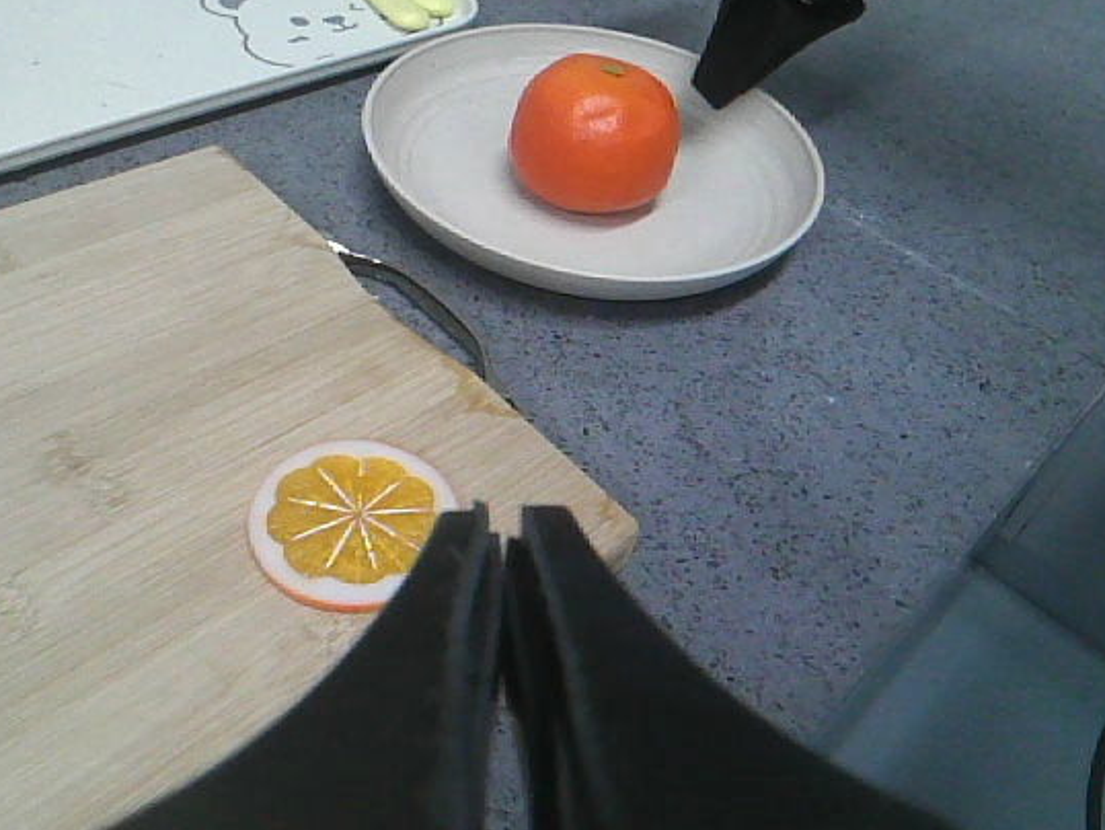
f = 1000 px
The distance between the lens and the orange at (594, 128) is 40.0 cm.
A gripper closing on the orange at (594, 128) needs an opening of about 7.0 cm.
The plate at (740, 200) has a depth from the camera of 45.9 cm.
